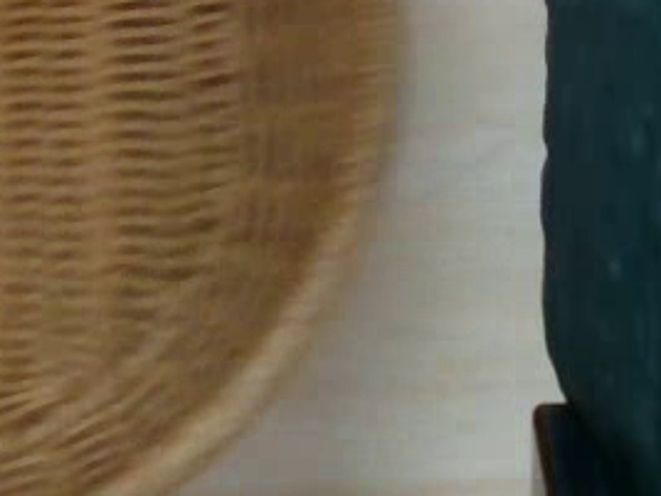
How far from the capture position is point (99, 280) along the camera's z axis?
0.389 metres

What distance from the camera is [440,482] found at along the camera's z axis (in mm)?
367

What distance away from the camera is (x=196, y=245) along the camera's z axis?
1.278ft

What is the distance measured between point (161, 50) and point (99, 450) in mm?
110

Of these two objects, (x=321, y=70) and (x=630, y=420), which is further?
(x=321, y=70)

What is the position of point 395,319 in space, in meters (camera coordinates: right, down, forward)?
(0.017, 0.018, 0.382)

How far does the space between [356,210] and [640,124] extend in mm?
147

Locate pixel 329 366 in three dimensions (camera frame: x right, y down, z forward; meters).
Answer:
(0.000, 0.030, 0.379)

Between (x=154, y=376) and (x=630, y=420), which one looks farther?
(x=154, y=376)

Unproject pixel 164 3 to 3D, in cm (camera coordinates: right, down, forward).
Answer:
(-4.5, -6.6, 41.4)

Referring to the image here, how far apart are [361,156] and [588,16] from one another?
0.149 metres

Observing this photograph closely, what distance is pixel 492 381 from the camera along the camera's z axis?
37.5 centimetres

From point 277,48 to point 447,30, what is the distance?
4.7cm

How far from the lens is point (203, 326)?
380 millimetres

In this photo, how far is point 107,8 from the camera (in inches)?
16.35

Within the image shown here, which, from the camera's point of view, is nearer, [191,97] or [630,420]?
[630,420]

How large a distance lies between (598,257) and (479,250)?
0.210 meters

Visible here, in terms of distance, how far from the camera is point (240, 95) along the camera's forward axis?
40.0cm

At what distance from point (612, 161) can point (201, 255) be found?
0.224 m

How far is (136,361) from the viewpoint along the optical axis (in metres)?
0.380

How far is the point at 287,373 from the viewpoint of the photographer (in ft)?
1.016
